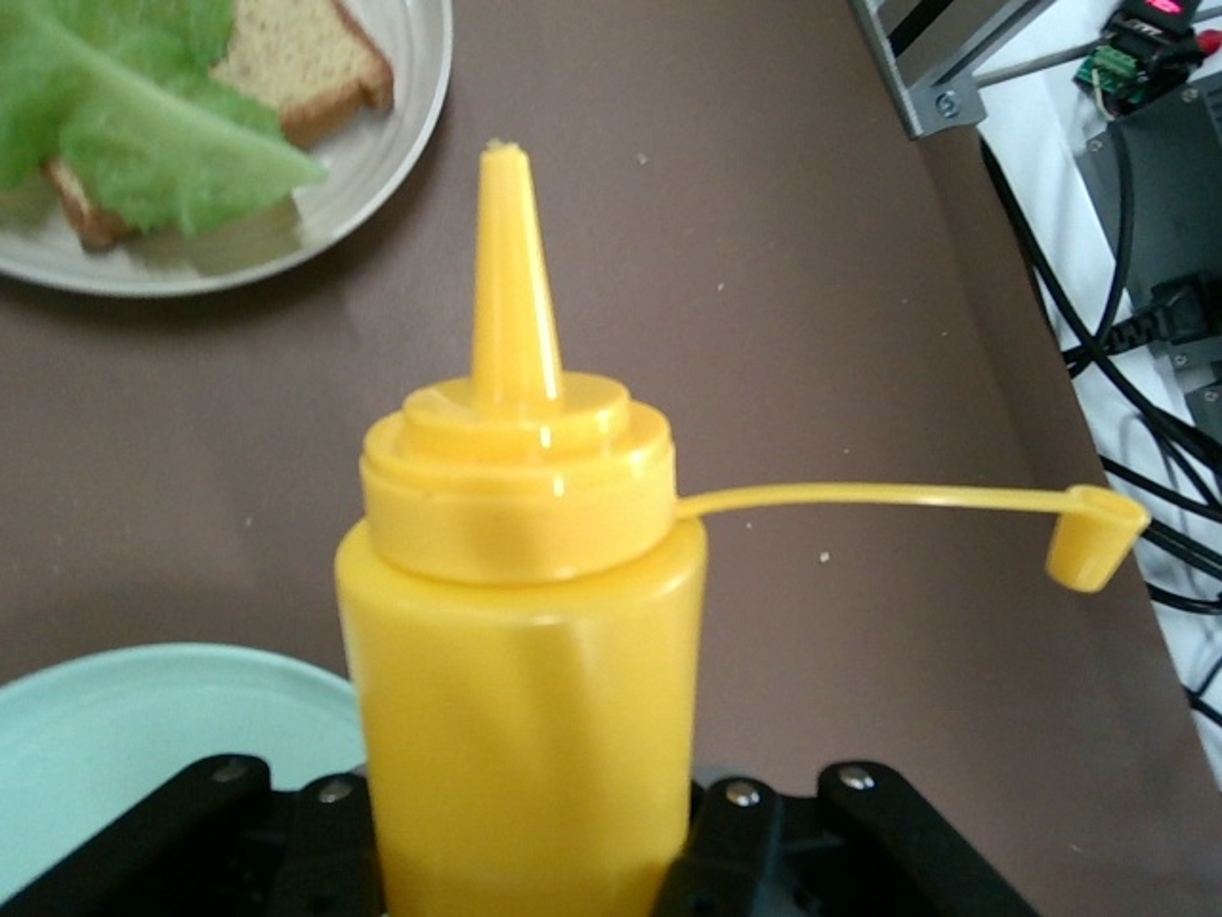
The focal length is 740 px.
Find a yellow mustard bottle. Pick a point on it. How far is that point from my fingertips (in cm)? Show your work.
Where the fingertips would meet: at (567, 731), depth ≈ 16.4 cm
Yellow mustard bottle: at (520, 572), depth ≈ 7.7 cm
Forward = object depth - fingertip depth = 7.7 - 16.4 = -8.7 cm
Right of the fingertips ≈ 0.1 cm
Down from the fingertips ≈ -4.8 cm
Distance = √(forward² + right² + down²) = √((-8.7)² + 0.1² + (-4.8)²) = 9.9 cm
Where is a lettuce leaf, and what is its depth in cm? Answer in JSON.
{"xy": [107, 90], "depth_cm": 21.3}
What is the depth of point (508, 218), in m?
0.08
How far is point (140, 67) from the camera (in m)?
0.22
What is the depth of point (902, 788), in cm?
10.1
